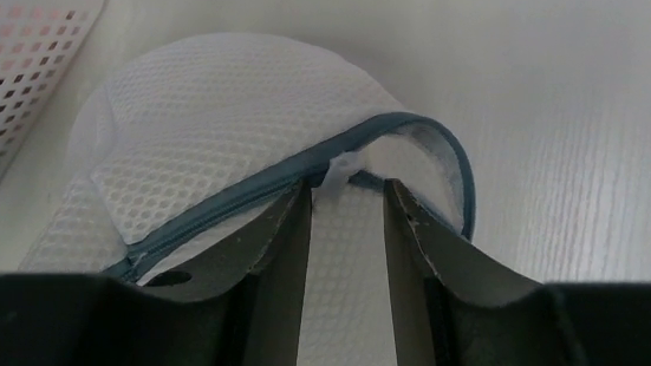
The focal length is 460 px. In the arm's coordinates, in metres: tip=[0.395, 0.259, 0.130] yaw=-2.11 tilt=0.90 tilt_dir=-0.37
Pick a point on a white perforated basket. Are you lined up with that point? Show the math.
White perforated basket: at (41, 2)
Spot straight below the gripper: (347, 187)
Error right in the picture ≈ -0.167 m
Error up in the picture ≈ 0.082 m
Picture right, in the arm's axes = (cos(yaw), sin(yaw)) = (cos(-2.11), sin(-2.11)) = (-0.513, -0.858)
Picture up, in the arm's axes = (-sin(yaw), cos(yaw)) = (0.858, -0.513)
Move = error right × picture right + error up × picture up = -0.167 × (-0.513, -0.858) + 0.082 × (0.858, -0.513) = (0.156, 0.101) m
Target = tip + move = (0.395, 0.259) + (0.156, 0.101) = (0.551, 0.360) m
Distance to move = √(0.156² + 0.101²) = 0.186 m
Lined up (within 0.02 m)? 0.186 ≥ 0.02, so no
